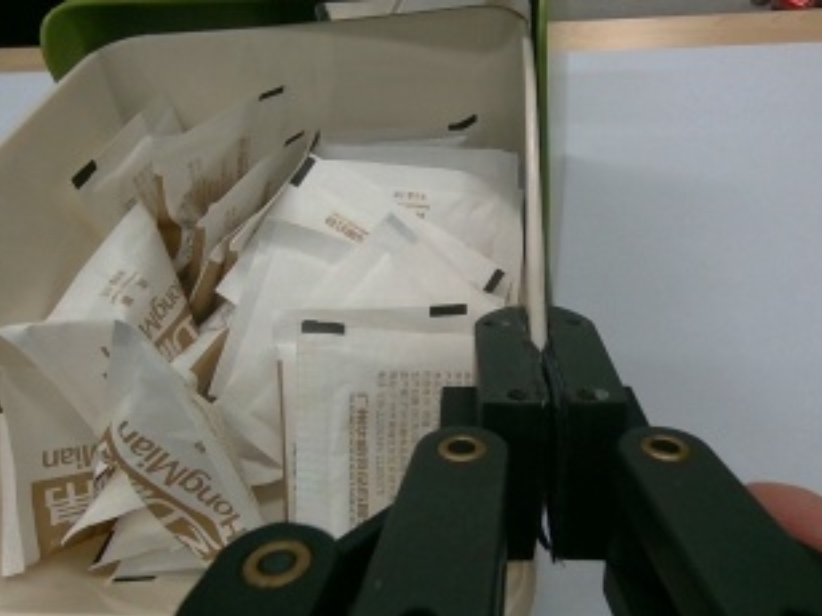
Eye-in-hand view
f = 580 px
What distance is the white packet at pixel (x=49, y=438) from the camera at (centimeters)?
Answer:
15.0
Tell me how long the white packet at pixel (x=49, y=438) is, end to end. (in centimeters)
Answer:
4.5
